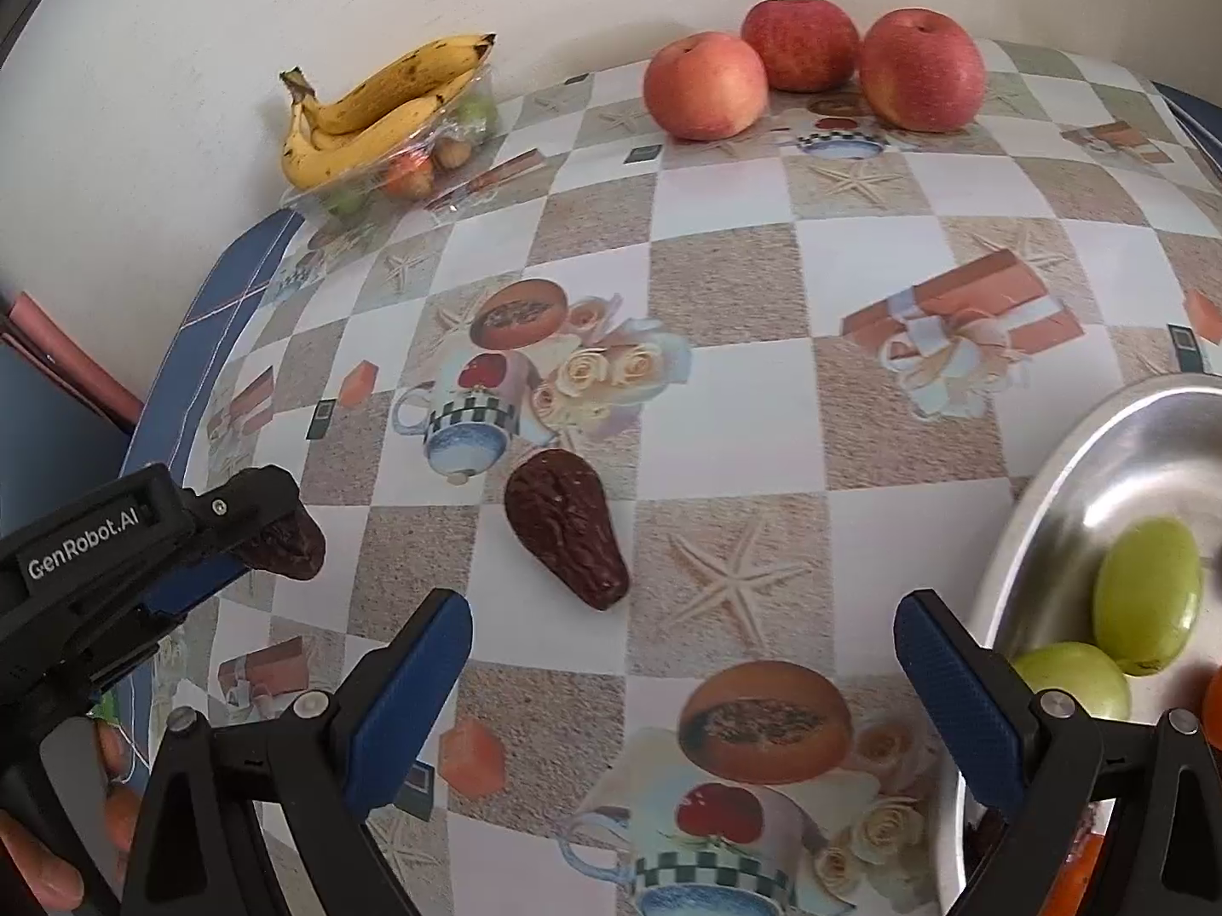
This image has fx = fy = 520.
Looking at the dark wrinkled fruit at pixel column 556, row 498, how wide is it? Roughly is fine. Tell me briefly.
Answer: Just about 0.03 meters.
Q: distance between the green fruit at pixel column 1081, row 671 and the dark wrinkled fruit at pixel column 556, row 498? Roughly is fine. Answer in a sentence.
Answer: It comes to 0.16 meters.
The steel bowl or the green fruit at pixel column 1081, row 671, farther from camera? Answer in a sentence.
Answer: The steel bowl is further.
Work out how long the dark wrinkled fruit at pixel column 556, row 498 is. Roughly is fine. Answer in a sentence.
Answer: It's 0.05 meters long.
